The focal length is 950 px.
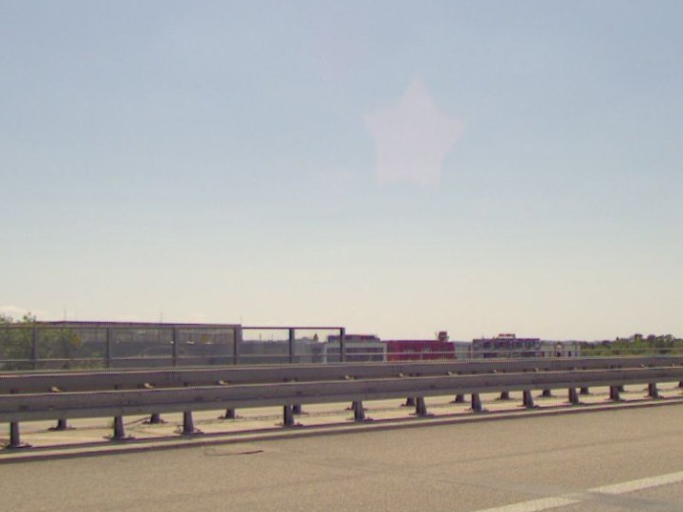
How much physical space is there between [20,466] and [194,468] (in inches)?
71.8

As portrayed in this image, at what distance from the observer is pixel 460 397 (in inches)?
722

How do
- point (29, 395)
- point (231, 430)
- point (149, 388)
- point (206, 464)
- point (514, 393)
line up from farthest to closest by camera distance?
1. point (514, 393)
2. point (149, 388)
3. point (231, 430)
4. point (29, 395)
5. point (206, 464)

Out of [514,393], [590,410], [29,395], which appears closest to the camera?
[29,395]

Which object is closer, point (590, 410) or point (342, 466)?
point (342, 466)

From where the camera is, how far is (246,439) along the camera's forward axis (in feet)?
38.8

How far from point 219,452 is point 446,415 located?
480 centimetres

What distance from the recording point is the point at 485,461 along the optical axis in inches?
396

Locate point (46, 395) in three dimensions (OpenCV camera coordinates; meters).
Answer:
(-3.47, 1.59, 11.08)

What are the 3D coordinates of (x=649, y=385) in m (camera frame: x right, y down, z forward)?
(7.18, 2.91, 21.98)

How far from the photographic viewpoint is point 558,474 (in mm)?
9139

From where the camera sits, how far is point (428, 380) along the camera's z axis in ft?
49.3

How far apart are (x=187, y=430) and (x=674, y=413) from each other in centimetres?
819

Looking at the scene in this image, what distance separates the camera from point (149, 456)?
34.2ft

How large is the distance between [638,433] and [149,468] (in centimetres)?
675

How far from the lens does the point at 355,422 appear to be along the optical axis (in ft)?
43.6

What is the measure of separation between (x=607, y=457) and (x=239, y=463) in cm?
405

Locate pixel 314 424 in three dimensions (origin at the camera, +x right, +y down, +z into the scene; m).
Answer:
(-0.37, 2.25, 13.00)

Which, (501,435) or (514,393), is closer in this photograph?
(501,435)

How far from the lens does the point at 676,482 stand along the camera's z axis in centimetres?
880

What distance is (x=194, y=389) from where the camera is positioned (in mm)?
12322

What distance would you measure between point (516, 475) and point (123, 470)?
3.88 m

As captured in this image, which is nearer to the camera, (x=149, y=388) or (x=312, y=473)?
(x=312, y=473)
